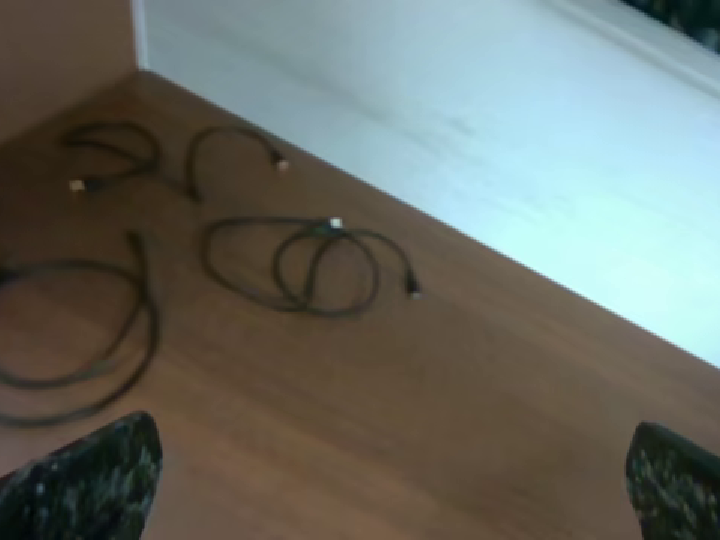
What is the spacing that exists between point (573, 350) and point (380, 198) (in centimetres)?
39.2

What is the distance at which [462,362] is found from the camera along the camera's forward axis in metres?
0.652

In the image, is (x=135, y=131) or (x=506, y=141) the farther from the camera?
(x=135, y=131)

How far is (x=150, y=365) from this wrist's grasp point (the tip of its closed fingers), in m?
0.505

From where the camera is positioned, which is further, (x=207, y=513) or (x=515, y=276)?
(x=515, y=276)

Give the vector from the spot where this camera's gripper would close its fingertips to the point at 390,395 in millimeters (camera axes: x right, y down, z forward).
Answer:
(31, 119, 498)

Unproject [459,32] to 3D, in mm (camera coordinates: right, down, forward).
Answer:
(129, -305, 613)

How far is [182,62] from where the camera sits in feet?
2.665

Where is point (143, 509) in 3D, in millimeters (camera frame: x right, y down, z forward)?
(-39, 44, 92)

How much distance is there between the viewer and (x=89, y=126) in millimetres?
730

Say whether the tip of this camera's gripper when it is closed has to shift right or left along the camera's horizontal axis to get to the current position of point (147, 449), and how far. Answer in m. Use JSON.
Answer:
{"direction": "left", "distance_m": 0.047}

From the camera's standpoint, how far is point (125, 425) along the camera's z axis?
87 mm

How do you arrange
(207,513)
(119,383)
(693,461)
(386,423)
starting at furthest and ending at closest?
(386,423) > (119,383) > (207,513) > (693,461)

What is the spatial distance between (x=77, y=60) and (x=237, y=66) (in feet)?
0.708

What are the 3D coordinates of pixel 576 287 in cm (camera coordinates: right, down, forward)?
(37.1, 2.9, 80.0)

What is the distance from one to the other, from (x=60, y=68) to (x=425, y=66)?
0.496 metres

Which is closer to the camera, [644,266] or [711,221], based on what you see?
[711,221]

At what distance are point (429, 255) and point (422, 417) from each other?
0.269 m

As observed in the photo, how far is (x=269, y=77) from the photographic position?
766 mm

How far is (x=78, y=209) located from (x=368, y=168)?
1.353 ft

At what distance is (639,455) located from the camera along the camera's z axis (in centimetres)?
8.9

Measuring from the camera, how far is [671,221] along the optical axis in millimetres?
658

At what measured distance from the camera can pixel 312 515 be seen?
48.8 cm

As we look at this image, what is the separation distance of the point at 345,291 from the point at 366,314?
0.143ft

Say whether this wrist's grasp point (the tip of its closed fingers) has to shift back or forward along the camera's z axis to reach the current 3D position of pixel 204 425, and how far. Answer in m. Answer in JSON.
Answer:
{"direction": "forward", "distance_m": 0.422}

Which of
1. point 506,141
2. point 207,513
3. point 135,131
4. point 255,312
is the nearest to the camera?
point 207,513

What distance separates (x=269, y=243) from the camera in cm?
68.7
